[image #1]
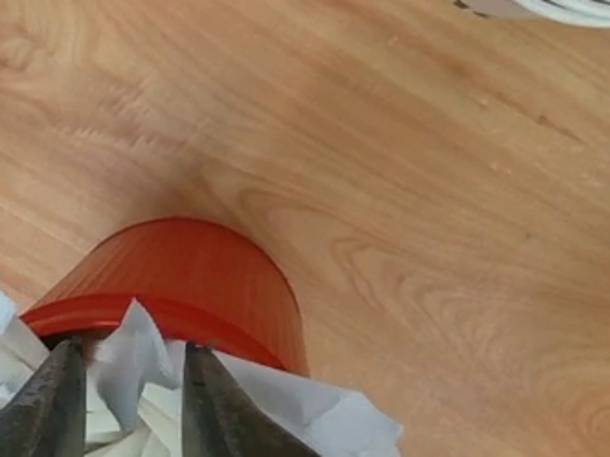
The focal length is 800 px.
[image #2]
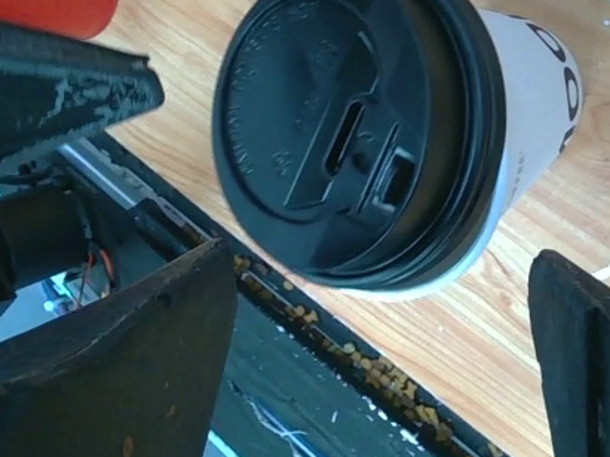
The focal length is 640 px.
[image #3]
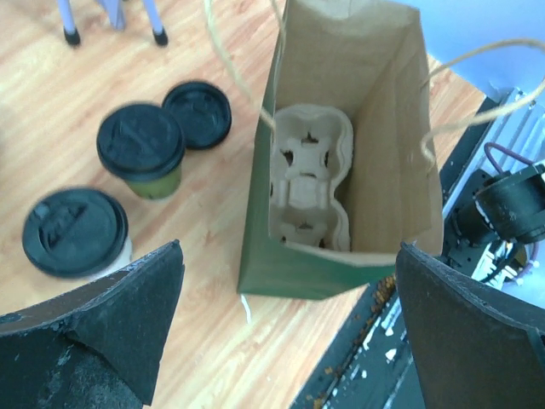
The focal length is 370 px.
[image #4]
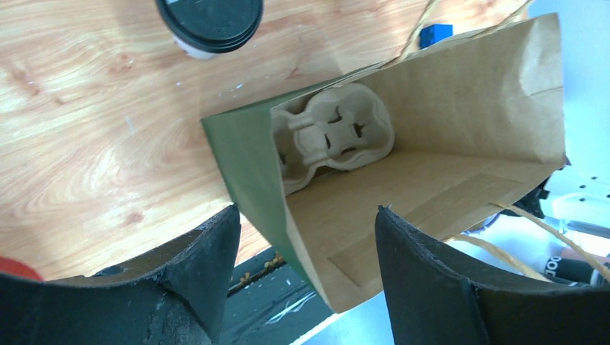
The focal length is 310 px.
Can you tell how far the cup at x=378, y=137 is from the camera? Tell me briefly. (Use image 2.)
It's roughly 14.9 cm from the lens.
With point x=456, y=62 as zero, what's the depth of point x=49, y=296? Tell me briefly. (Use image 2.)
By about 41.1 cm.
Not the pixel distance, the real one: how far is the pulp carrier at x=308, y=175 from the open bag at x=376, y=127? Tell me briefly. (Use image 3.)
Around 11.8 cm, point to point.
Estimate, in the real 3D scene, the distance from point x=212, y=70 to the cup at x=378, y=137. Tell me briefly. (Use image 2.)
23.2 cm or so.
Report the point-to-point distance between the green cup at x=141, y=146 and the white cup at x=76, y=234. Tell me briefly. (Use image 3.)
About 10.5 cm, straight-line.
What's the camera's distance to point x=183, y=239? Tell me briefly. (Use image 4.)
It's roughly 10.0 cm from the lens.
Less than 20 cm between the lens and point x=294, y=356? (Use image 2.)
nope
